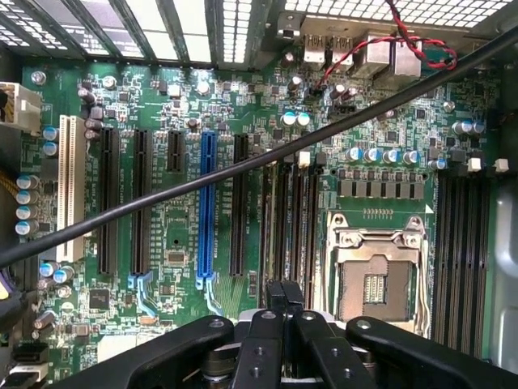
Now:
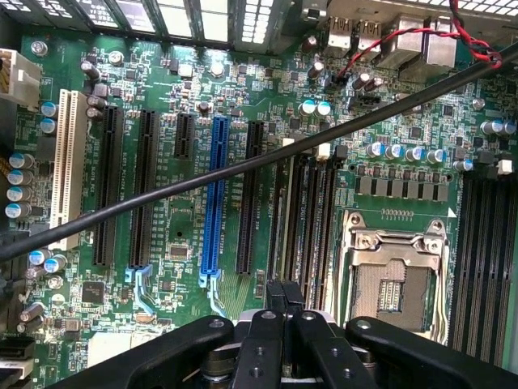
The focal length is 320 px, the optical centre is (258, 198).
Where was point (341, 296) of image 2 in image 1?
[328, 291]
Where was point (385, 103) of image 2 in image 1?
[361, 109]
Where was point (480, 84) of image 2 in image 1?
[449, 88]
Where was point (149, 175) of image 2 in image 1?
[145, 188]
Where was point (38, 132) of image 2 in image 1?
[41, 155]
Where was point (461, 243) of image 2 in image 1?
[439, 237]
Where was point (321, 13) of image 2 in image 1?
[295, 33]
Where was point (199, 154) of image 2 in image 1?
[190, 167]
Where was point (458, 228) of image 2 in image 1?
[436, 223]
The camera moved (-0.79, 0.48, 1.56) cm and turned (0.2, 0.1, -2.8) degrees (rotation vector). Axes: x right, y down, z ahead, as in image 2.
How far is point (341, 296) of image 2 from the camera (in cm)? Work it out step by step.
Same point in image 1: (328, 291)
Lens distortion: small
Without the rotation = (328, 291) rotated by (-0.2, -0.1, 2.8) degrees = (323, 295)
Shift in x = 323 - 341 = -18 px
Pixels from centre = 323 - 258 = 65 px
Depth = (focal length × move right - pixels from centre × move ahead) / shift = (320 × (-0.79) - 65 × 1.56) / (-18) = (-252.8 - 101.4) / (-18) = -354.2 / (-18) = 19.7 cm
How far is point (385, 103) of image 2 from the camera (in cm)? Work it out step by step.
Same point in image 1: (361, 109)
Lens distortion: small
Without the rotation = (361, 109) rotated by (-0.2, -0.1, 2.8) degrees = (364, 115)
Shift in x = 364 - 385 = -21 px
Pixels from centre = 364 - 258 = 106 px
Depth = (focal length × move right - pixels from centre × move ahead) / shift = (320 × (-0.79) - 106 × 1.56) / (-21) = (-252.8 - 165.36) / (-21) = -418.16 / (-21) = 19.9 cm
